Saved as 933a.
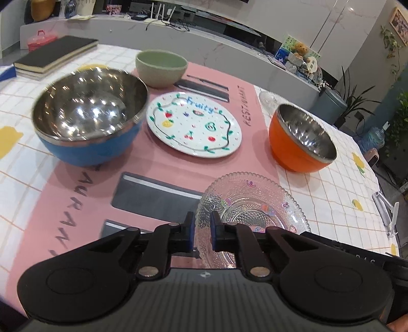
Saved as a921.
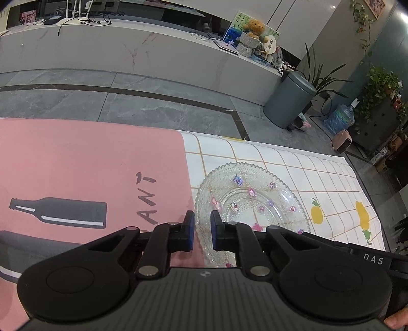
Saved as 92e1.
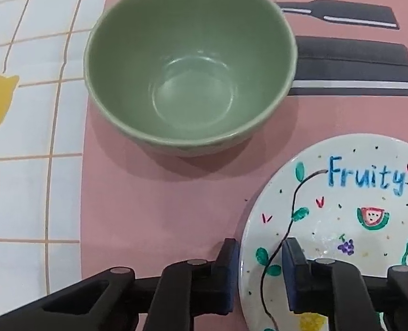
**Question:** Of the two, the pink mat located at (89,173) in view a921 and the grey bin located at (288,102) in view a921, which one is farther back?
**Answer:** The grey bin

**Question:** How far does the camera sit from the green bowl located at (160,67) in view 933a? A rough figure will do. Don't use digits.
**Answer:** Eleven inches

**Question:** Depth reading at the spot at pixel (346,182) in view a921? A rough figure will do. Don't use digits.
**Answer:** Fifteen inches

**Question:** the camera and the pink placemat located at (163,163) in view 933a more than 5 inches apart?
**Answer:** Yes

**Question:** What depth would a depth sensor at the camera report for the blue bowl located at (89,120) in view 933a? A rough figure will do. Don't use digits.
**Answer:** Seven inches

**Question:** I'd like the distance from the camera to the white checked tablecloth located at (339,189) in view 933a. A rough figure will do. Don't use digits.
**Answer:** Thirteen inches

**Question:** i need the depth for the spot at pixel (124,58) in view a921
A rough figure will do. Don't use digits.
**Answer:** Thirty-six inches

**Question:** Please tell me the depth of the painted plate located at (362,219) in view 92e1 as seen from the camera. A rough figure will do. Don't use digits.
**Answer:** Seven inches

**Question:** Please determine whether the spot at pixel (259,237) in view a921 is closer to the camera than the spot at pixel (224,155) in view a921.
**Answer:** Yes

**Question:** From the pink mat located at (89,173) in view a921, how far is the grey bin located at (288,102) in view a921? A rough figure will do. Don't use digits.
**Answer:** Fifty-three inches

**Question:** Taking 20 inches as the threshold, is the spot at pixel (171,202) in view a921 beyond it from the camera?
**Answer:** No

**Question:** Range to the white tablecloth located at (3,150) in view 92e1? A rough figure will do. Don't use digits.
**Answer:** Eight inches

